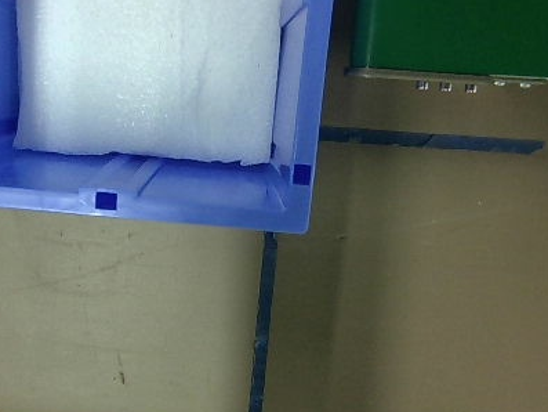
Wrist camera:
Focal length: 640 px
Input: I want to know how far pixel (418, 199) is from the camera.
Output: 18.2 inches
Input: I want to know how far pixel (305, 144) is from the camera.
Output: 12.4 inches
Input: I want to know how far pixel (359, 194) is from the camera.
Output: 18.0 inches
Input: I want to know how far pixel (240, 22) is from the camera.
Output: 15.9 inches
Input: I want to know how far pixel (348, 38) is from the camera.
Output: 17.1 inches
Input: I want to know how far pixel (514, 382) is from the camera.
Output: 19.5 inches
